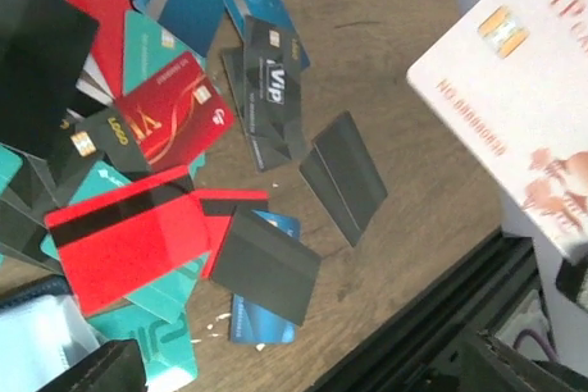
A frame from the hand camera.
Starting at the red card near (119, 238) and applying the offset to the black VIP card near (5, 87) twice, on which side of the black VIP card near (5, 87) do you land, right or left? left
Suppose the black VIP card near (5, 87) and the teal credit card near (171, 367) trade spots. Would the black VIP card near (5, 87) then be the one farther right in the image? yes
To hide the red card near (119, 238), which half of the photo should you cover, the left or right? left
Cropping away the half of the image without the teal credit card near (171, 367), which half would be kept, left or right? left
